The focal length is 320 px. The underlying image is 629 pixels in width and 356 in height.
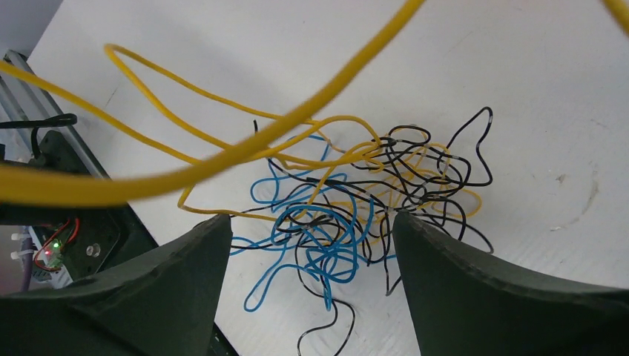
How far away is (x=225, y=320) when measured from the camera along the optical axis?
254 mm

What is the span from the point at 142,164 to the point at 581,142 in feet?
1.168

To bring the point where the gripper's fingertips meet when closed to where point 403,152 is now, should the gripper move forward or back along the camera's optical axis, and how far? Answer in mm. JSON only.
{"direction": "forward", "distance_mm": 69}

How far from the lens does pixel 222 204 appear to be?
273 millimetres

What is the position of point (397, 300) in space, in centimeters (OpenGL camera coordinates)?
(5.3, -7.7, -20.5)

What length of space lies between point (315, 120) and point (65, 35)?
1.325 feet

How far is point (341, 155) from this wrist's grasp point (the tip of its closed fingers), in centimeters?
9.6

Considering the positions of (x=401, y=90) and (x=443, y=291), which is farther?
(x=401, y=90)

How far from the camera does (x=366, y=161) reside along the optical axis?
0.228 meters

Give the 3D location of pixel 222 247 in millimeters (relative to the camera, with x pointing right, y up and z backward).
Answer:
(-39, -28, -132)

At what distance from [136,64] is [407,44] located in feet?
0.959

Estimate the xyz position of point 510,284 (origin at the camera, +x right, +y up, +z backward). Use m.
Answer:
(0.041, -0.022, -0.067)

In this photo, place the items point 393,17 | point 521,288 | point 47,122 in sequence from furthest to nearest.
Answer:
point 47,122, point 393,17, point 521,288

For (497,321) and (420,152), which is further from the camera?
(420,152)

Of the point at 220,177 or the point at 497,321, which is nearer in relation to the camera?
the point at 497,321

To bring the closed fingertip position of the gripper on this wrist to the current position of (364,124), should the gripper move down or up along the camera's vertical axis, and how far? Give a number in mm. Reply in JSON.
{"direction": "up", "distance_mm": 59}

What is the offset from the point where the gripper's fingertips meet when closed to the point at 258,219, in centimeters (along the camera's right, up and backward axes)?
(-4.4, -1.3, -10.7)

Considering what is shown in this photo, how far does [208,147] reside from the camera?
29.0 cm

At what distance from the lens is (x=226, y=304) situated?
25.5 centimetres

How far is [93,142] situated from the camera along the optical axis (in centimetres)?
36.1

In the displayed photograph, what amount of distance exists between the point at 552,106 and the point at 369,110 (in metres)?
0.112

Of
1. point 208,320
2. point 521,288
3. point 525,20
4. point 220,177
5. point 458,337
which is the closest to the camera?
point 521,288

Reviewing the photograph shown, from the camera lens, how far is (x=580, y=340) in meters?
0.049

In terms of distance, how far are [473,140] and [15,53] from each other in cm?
63.9

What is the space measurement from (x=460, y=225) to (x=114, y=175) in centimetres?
33.5

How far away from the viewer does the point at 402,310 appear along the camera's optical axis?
203 mm

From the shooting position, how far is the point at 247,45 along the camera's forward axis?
292 mm
